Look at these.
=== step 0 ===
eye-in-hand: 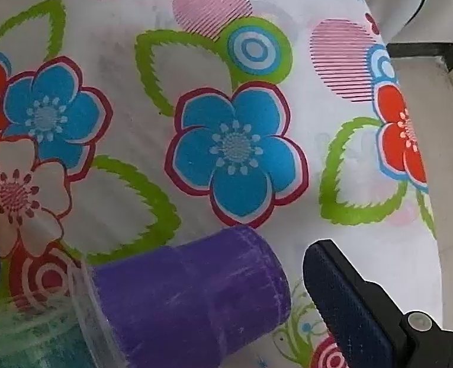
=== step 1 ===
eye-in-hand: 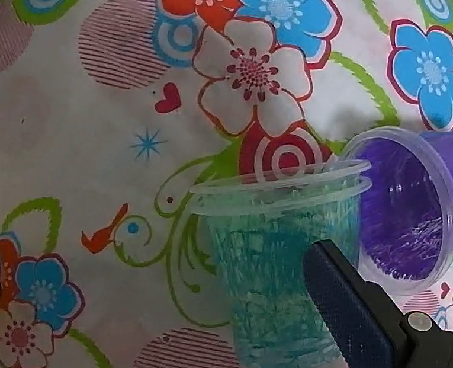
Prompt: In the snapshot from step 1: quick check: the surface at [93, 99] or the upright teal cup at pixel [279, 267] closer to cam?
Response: the upright teal cup at pixel [279, 267]

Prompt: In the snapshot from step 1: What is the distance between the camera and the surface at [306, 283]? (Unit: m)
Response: 0.120 m

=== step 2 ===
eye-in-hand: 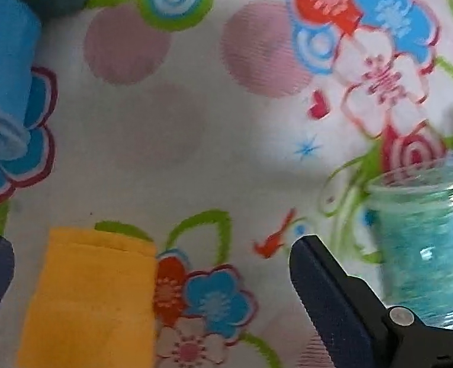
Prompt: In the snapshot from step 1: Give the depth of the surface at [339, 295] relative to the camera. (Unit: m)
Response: 0.097 m

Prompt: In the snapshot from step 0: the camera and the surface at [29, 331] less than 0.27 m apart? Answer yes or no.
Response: yes

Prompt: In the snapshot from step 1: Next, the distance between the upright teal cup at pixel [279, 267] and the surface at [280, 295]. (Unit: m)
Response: 0.012 m

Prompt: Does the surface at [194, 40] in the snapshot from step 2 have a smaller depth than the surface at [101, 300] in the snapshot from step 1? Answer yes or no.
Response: no

